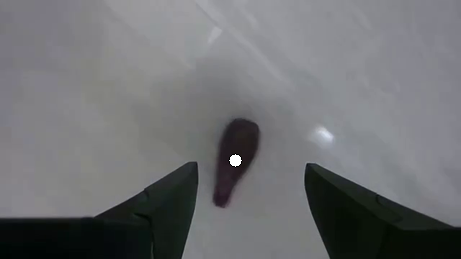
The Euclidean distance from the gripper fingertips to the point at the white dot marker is 2.8 cm.
